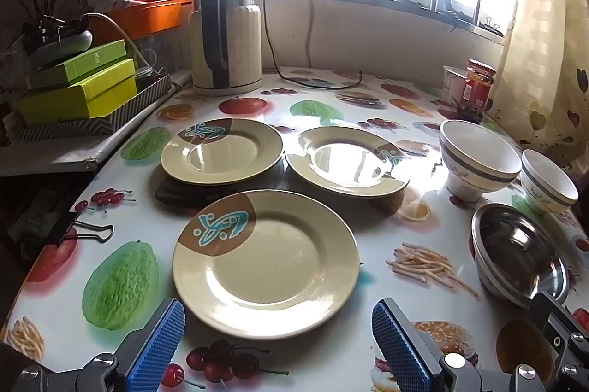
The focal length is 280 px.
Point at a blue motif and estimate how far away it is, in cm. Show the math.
Pixel: (214, 228)
Edge pixels: (193, 233), (248, 216)
Span in the image = sqrt((248 - 193)^2 + (233 - 216)^2) = 58 px
Physical span: about 5.2 cm
Depth = focal length * physical span / span in the image = 280 * 5.2 / 58 = 25.1 cm
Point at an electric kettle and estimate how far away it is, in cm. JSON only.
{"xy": [237, 64], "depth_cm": 46.1}
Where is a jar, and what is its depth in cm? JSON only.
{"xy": [478, 81], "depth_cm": 40.8}
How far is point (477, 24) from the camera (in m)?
0.486
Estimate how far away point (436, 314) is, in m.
0.194
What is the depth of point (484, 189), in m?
0.248
